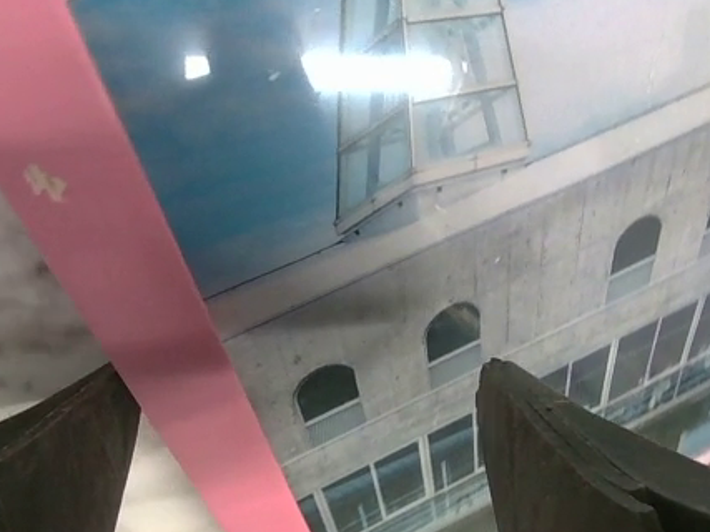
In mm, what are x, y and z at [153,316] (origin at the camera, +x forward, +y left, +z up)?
(125, 39, -10)

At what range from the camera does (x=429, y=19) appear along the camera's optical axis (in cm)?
12.2

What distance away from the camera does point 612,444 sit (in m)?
0.09

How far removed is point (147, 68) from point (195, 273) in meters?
0.04

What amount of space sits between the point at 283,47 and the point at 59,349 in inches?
3.10

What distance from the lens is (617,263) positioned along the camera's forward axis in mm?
191

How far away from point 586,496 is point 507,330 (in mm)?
104

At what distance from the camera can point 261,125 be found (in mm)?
120

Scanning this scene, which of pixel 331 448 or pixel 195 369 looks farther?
pixel 331 448

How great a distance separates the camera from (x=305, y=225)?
0.14 m

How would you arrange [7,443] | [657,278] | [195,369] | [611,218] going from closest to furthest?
[7,443]
[195,369]
[611,218]
[657,278]

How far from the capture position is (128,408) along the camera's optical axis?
13.1 centimetres

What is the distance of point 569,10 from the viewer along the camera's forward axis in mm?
134

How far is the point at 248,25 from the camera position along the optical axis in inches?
4.29

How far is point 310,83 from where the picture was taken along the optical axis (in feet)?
0.39

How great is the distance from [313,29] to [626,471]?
0.09 m

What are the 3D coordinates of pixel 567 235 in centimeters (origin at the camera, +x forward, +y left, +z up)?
(17.4, -5.6, 0.8)

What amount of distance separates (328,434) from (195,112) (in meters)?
0.10

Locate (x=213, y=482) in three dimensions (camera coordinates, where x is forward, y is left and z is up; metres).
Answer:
(0.158, 0.035, -0.054)

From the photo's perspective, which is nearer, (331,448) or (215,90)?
(215,90)

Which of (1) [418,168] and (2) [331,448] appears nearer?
(1) [418,168]

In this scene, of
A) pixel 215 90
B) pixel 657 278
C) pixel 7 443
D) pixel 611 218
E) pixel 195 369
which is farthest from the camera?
pixel 657 278
